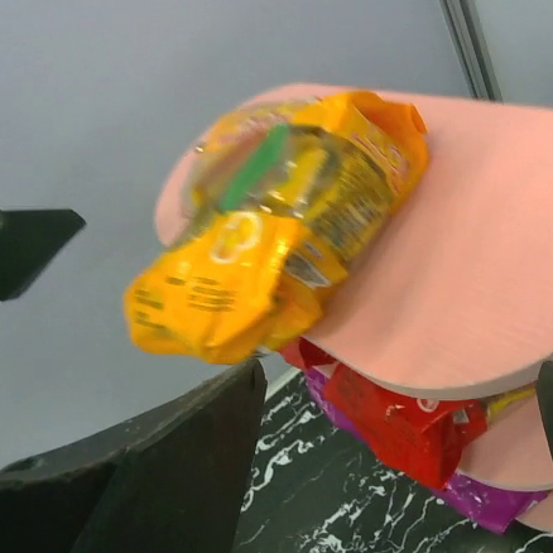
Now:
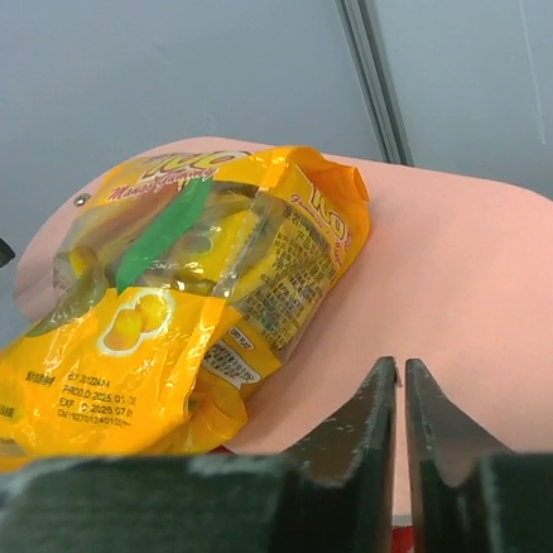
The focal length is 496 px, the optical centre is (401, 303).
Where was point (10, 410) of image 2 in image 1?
[160, 305]
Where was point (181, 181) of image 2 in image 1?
[267, 127]
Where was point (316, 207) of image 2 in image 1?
[373, 142]
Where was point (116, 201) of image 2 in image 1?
[223, 146]
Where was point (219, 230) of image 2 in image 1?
[294, 165]
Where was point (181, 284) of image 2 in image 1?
[267, 209]
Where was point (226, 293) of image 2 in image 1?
[300, 215]
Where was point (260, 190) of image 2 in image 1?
[325, 130]
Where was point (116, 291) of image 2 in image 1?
[222, 215]
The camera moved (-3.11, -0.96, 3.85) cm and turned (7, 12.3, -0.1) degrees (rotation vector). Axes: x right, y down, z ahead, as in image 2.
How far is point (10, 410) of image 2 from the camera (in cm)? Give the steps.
In image 1: (160, 305)
Lens distortion: too large to triangulate
Depth: about 17.6 cm
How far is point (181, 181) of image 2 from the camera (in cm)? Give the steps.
In image 1: (267, 127)
Lens distortion: small
Corrected for the turn = (267, 127) rotated by (-7, -12.3, 0.1) degrees = (151, 181)
Parallax in x = 151 - 181 = -30 px
Pixels from centre = 151 - 401 = -250 px
Depth = (focal length * move right - pixels from centre * move ahead) / parallax = (496 * (-3.11) - (-250) * 3.85) / (-30) = (-1542.56 - (-962.5)) / (-30) = -580.06 / (-30) = 19.3 cm
